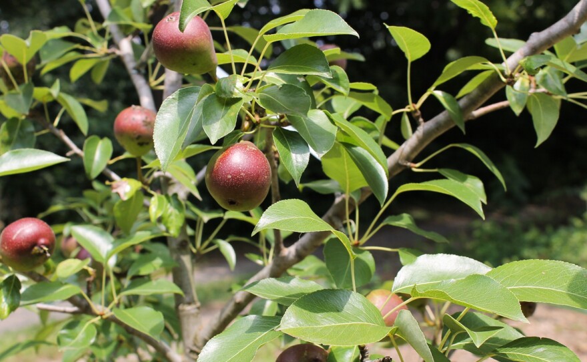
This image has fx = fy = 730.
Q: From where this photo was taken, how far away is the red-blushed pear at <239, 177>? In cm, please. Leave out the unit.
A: 49
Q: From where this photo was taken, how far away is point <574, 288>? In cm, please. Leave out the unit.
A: 46
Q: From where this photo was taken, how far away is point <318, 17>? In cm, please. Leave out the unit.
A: 50
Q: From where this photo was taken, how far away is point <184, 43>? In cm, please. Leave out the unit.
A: 51
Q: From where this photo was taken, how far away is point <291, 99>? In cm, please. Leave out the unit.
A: 50
